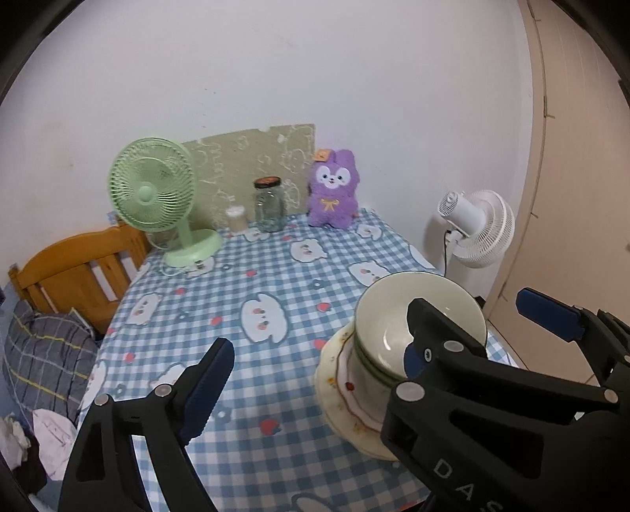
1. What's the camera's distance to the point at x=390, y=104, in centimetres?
Approximately 58.0 cm.
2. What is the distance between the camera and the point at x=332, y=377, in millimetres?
Approximately 252 mm.
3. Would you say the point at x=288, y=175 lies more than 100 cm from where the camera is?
No.
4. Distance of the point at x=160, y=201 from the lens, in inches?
Approximately 15.5 in.
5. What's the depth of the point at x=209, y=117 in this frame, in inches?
Approximately 19.5 in.
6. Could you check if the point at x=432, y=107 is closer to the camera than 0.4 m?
No.
